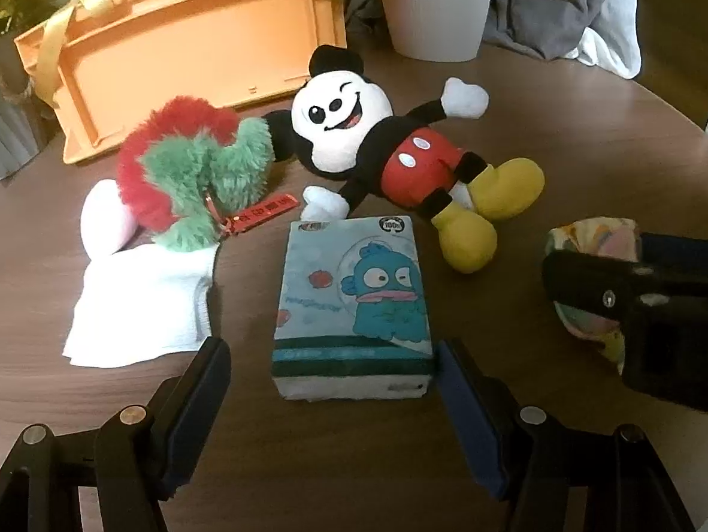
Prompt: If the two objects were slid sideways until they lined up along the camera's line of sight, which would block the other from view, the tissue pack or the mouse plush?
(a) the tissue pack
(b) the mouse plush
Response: (a) the tissue pack

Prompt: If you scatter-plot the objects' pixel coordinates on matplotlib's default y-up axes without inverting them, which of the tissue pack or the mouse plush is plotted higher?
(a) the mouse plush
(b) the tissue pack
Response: (b) the tissue pack

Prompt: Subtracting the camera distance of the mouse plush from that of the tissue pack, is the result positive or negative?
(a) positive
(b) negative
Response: (b) negative

